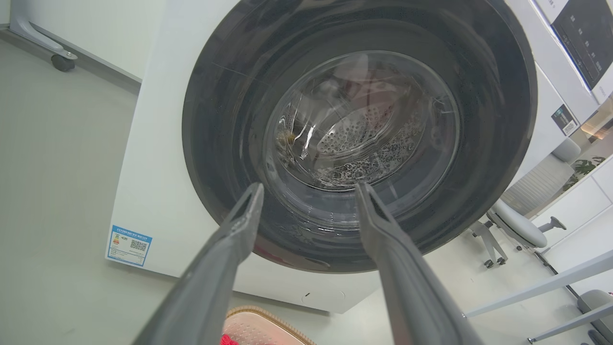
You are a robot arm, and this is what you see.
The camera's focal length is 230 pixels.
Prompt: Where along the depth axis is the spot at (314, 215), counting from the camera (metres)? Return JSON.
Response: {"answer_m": 0.433}

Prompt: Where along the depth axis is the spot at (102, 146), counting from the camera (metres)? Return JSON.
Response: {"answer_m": 0.611}

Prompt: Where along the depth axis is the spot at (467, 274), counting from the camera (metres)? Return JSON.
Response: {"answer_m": 1.508}

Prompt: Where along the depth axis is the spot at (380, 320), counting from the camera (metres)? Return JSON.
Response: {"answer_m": 0.853}

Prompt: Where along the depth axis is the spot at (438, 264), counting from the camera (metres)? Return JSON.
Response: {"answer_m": 1.401}

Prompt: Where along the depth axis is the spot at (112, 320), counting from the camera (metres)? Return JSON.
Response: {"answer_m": 0.403}

